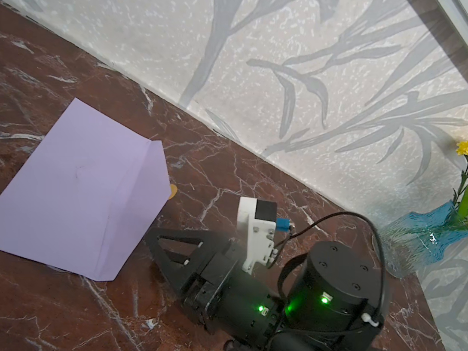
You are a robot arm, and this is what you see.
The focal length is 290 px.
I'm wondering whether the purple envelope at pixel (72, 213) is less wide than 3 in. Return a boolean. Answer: False
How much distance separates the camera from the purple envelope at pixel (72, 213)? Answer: That's 12.4 in.
